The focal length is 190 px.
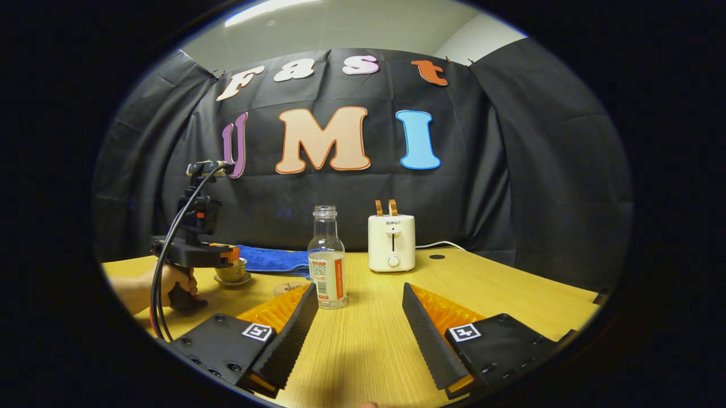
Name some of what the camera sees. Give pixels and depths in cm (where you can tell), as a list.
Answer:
- water bottle [327,258]
- teacup [232,272]: 28.8 cm

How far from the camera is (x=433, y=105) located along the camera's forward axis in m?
0.673

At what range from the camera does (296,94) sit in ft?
2.119

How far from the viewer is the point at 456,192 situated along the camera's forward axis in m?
0.672

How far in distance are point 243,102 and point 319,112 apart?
17.86 inches

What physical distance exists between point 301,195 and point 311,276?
0.464 metres

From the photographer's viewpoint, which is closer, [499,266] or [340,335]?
[340,335]

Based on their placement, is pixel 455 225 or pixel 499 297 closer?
pixel 499 297

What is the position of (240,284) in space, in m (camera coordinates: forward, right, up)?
(0.318, -0.289, -0.204)

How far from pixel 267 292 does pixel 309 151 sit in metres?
0.569

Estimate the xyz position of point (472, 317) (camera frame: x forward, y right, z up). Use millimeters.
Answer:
(80, 69, -78)

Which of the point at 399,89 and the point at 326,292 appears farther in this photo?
the point at 399,89

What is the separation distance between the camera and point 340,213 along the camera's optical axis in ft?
2.245

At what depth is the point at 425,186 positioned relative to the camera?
0.676 m

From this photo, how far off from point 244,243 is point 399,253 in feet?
2.203

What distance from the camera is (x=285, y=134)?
64.4 cm

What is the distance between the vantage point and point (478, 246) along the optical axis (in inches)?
27.63

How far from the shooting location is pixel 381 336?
188mm
